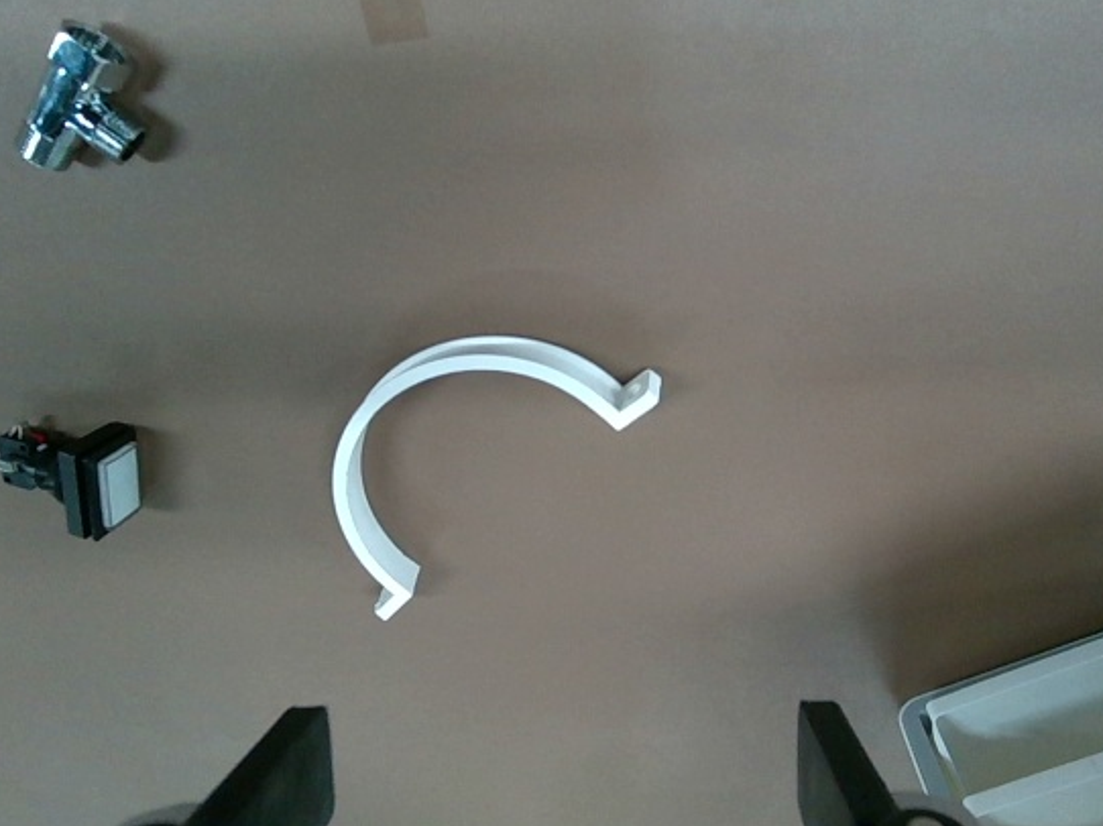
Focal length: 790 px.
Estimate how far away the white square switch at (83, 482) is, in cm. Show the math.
Real size ≈ 5.9 cm
Endpoints: (11, 484), (139, 481)
Apparent size = √((139 - 11)² + (484 - 481)²) = 128 px
Depth = focal length · real size / apparent size = 790 · 5.9 / 128 = 36.4 cm
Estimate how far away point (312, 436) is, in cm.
39.2
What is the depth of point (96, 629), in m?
0.45
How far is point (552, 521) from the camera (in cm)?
41.8
